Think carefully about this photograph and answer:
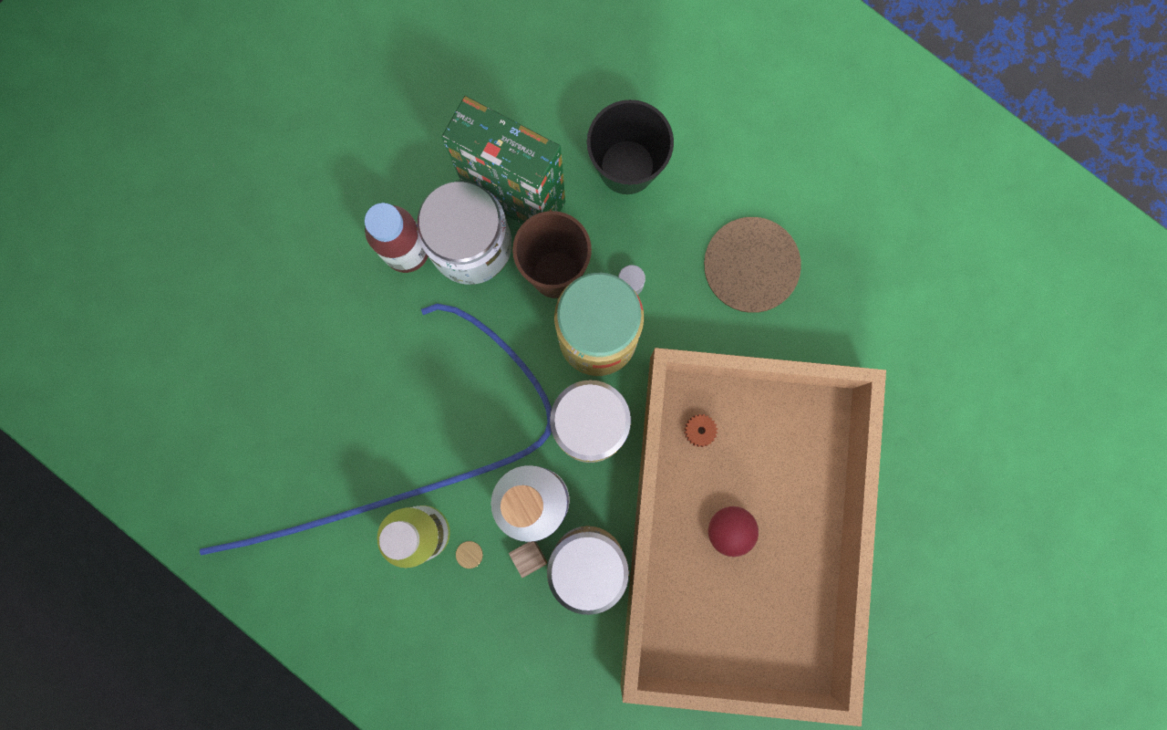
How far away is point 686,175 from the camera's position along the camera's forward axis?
1054 millimetres

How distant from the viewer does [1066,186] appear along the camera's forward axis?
1050 millimetres

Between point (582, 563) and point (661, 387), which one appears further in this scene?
point (661, 387)

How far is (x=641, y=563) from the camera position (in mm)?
943

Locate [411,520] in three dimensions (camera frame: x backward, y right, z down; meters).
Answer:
(-0.911, -0.141, 0.127)

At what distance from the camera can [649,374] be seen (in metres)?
1.016

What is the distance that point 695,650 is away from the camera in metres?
1.006

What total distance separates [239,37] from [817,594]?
756 millimetres

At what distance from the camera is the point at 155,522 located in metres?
1.023

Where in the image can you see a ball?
(733,531)

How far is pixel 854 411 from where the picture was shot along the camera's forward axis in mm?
1012

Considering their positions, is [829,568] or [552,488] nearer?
[552,488]

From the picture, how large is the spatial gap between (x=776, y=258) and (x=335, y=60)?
462 millimetres

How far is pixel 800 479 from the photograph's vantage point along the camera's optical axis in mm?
1021

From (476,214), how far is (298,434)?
0.889 ft

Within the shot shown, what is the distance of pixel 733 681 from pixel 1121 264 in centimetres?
53.1

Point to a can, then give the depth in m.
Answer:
[590,421], 0.908 m

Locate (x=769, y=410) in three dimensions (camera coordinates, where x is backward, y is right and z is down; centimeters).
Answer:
(-102.8, 17.1, 4.2)
